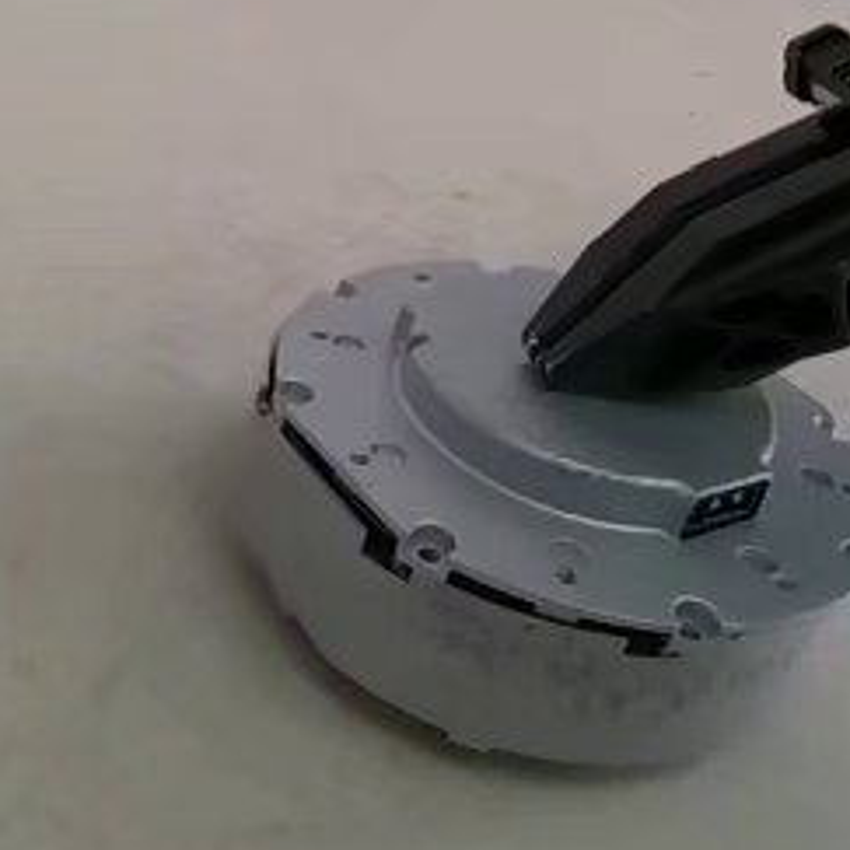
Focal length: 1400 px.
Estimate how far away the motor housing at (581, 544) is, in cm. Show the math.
Physical size ≈ 8.3 cm
Edges: (261, 389), (799, 650)
Apparent size = √((799 - 261)² + (650 - 389)²) = 598 px
Distance = focal length × physical size / apparent size = 1400 × 8.3 / 598 = 19.4 cm
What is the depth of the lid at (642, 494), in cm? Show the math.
Physical size ≈ 9.0 cm
Edges: (283, 325), (847, 590)
Apparent size = √((847 - 283)² + (590 - 325)²) = 623 px
Distance = focal length × physical size / apparent size = 1400 × 9.0 / 623 = 20.2 cm
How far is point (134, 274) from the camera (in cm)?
28.0
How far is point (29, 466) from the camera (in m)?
0.222
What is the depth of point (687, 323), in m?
0.192
